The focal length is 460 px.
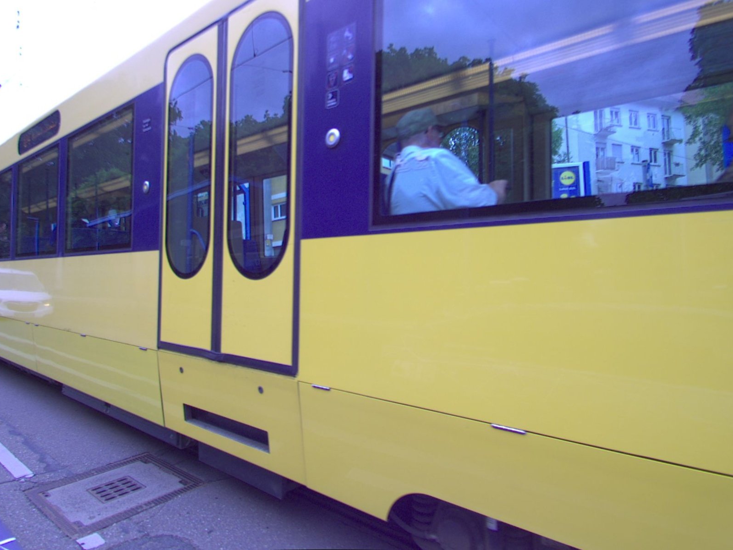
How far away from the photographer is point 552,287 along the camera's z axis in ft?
5.33

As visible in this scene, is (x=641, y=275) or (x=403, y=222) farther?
(x=403, y=222)

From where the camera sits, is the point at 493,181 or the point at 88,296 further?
the point at 88,296

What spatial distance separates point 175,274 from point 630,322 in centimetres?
261

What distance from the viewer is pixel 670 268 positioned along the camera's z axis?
1419mm

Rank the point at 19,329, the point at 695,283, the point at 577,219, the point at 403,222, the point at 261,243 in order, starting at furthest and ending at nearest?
the point at 19,329, the point at 261,243, the point at 403,222, the point at 577,219, the point at 695,283

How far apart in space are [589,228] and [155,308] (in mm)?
2822

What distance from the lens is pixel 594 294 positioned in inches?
59.0

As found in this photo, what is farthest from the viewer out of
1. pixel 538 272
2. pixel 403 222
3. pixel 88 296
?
pixel 88 296

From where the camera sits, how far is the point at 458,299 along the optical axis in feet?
5.49

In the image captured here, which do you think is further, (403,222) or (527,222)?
(403,222)

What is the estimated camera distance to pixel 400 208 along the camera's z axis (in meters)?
2.00

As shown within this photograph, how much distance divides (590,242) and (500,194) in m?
0.36

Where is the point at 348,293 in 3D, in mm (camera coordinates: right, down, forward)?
(-86, 85, 2150)

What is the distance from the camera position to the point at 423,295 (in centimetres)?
175

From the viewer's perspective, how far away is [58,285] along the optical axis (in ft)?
14.3

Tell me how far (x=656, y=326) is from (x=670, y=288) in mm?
117

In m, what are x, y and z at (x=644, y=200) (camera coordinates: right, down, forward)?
(0.83, -0.22, 1.43)

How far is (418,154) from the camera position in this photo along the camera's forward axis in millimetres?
2036

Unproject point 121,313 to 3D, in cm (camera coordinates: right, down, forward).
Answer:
(-195, 29, 348)

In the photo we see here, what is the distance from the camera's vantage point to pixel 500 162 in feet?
5.51

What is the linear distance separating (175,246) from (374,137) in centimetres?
195

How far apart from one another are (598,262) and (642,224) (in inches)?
6.3
